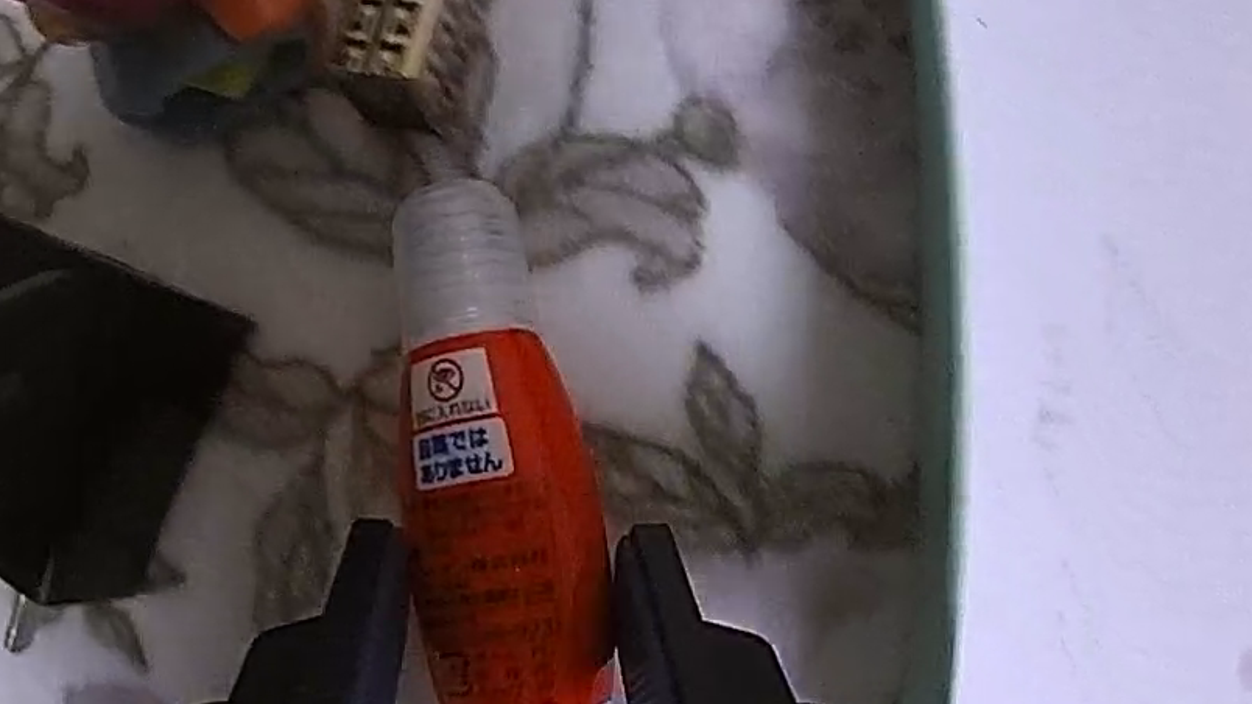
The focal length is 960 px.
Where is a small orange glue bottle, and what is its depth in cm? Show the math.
Position in the image: (495, 475)
Edges: (401, 469), (584, 442)
Size in pixels = √((584 - 401)² + (469 - 442)²) = 185 px
Actual size ≈ 2.3 cm
Distance from the camera = focal length × actual size / size in pixels = 960 × 2.3 / 185 = 11.9 cm
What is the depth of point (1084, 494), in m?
0.117
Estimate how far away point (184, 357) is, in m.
0.136
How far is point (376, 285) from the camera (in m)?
0.150
